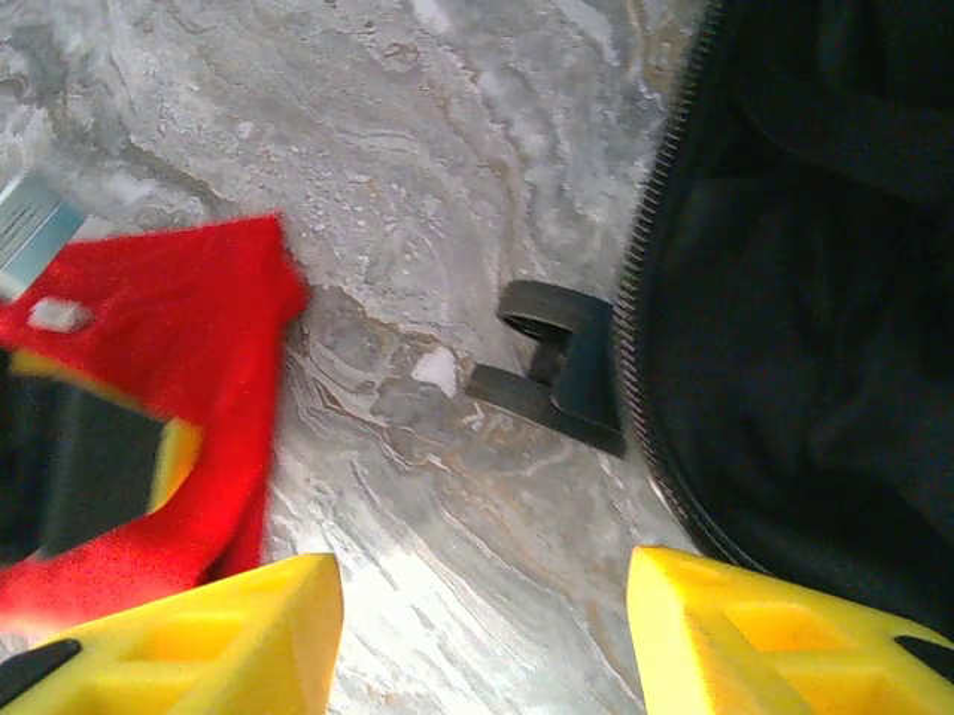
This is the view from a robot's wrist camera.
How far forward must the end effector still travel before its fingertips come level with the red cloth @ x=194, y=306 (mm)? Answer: About 198 mm
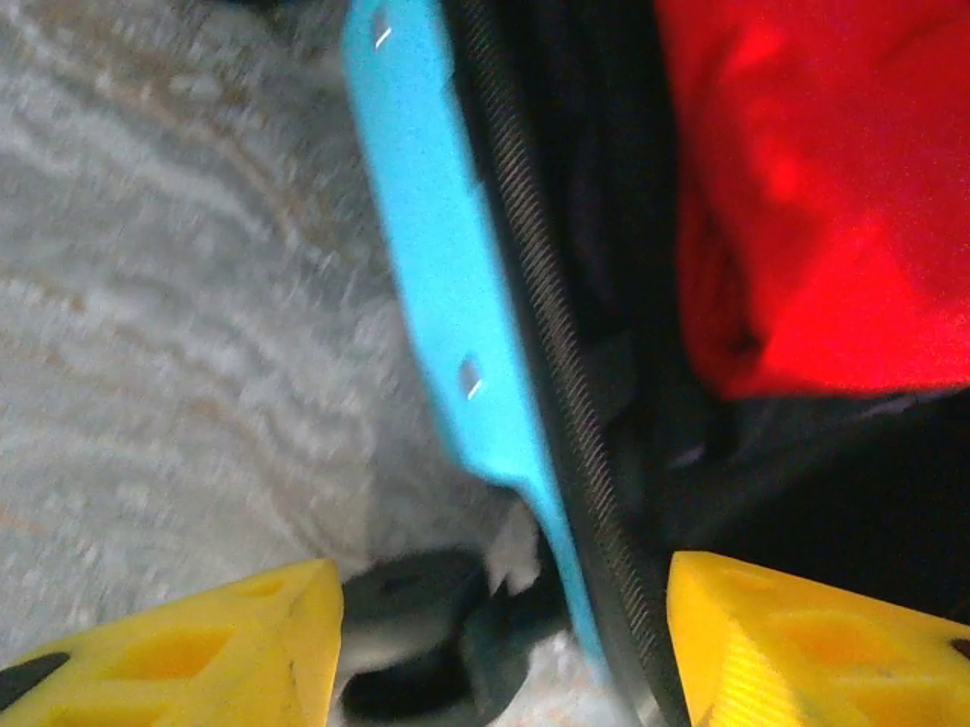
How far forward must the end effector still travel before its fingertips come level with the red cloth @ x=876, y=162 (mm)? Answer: About 80 mm
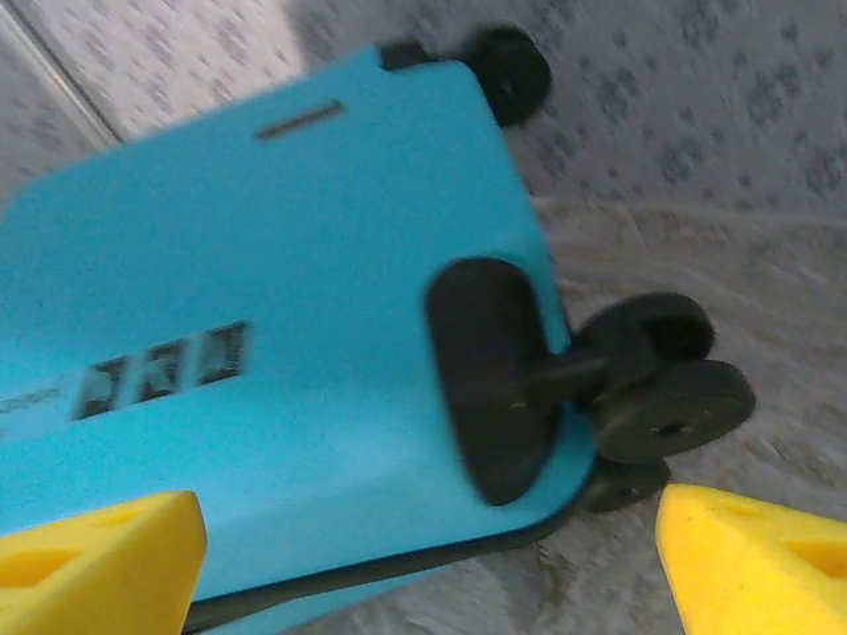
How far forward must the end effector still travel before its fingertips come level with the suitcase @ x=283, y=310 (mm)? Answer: About 121 mm
